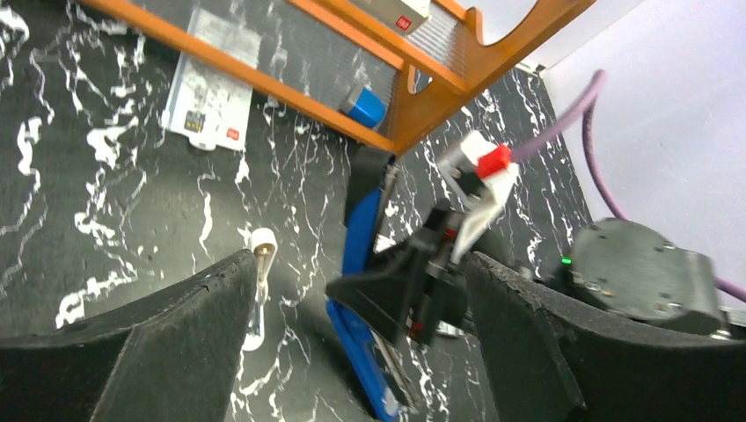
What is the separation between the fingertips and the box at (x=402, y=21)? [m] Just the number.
0.304
